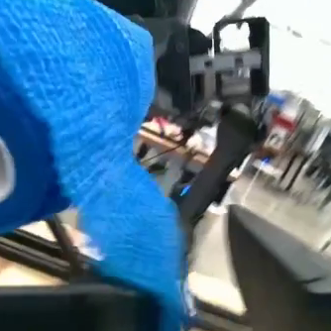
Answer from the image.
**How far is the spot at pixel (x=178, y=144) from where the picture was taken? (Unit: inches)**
86.3in.

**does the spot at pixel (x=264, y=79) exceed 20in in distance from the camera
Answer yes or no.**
No.

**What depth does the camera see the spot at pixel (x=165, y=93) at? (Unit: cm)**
21.1cm.

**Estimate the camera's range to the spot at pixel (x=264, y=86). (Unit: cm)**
23.7cm.

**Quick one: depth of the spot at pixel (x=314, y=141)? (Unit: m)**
4.858m.

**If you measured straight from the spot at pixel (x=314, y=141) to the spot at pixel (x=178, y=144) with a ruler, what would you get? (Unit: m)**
3.453m.

